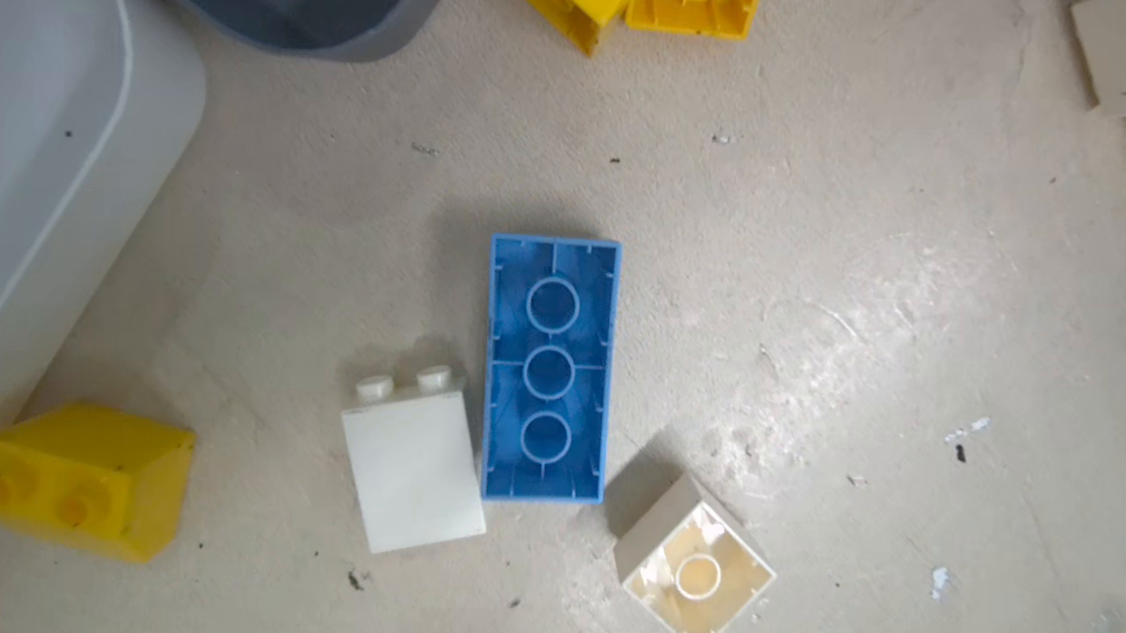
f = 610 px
(1) After a 90-degree counterclockwise rotation of the image, is the white brick at <413, 470> positioned above or below the cream cube at <694, 563>?
Solution: below
(2) Which of the cream cube at <694, 563> or the white brick at <413, 470> could be slid right, as the camera sees it, without getting any closer to the other?
Solution: the cream cube
(3) Reading the image line by line, starting at the top like a page of text, which of the white brick at <413, 470> or the loose blue brick at <548, 369> comes later?
Solution: the white brick
